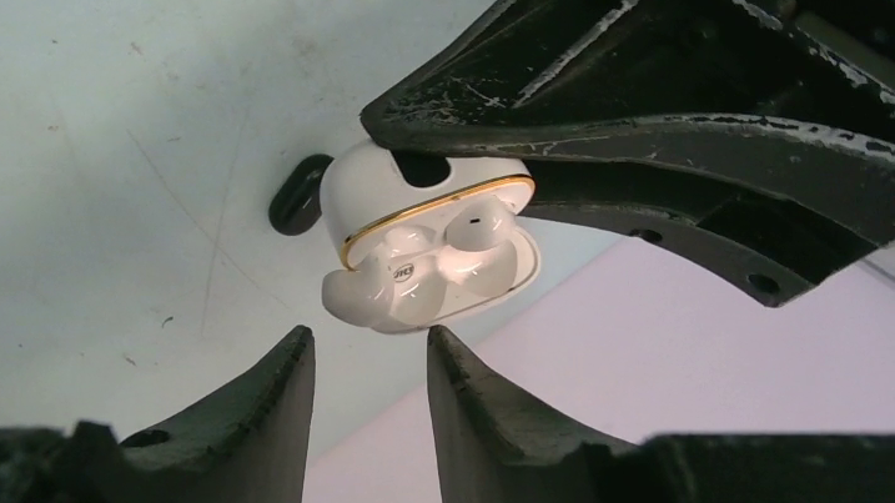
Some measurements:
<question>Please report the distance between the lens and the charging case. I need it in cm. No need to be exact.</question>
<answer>13</answer>
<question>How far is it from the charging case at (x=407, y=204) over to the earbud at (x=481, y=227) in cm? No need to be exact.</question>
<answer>2</answer>
